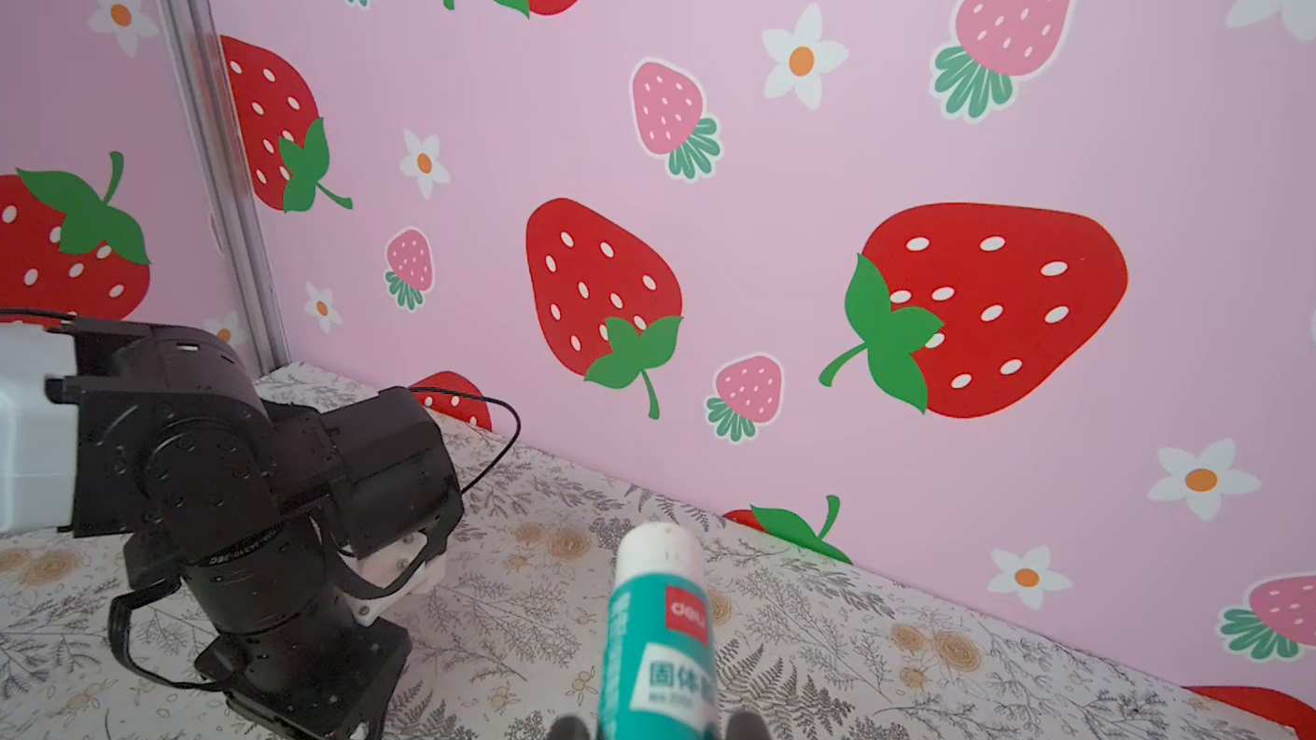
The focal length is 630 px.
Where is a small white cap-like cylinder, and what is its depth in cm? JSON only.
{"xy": [661, 548], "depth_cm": 10.7}
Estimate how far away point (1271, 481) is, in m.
0.443
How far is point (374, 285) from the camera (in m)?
0.726
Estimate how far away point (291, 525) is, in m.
0.293
